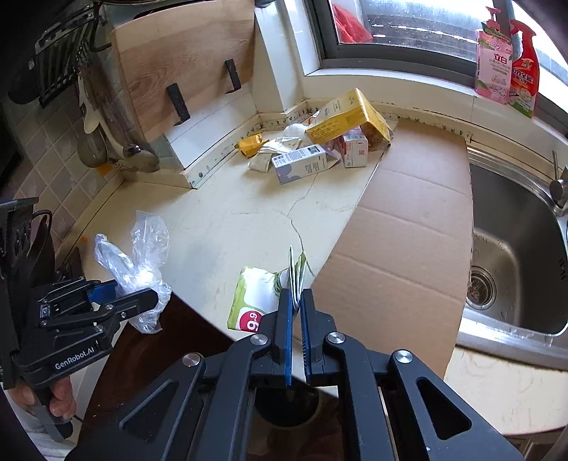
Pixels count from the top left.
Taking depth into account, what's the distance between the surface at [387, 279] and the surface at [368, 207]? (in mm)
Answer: 112 mm
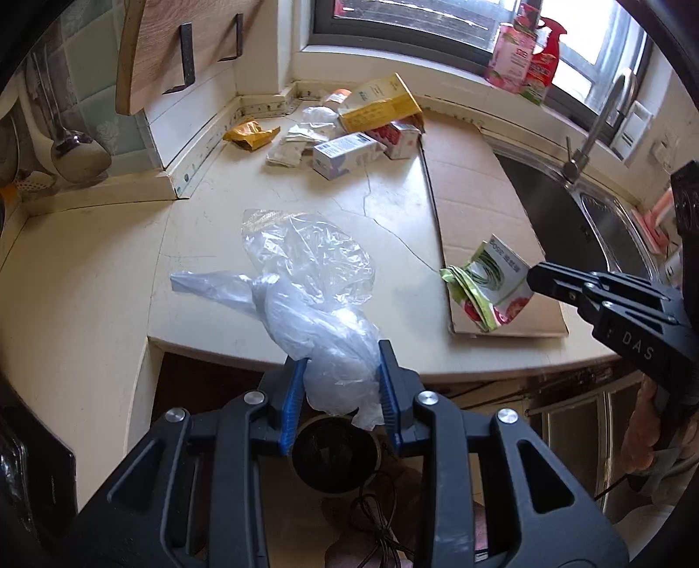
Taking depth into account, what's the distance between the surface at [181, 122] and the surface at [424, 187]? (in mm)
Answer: 361 mm
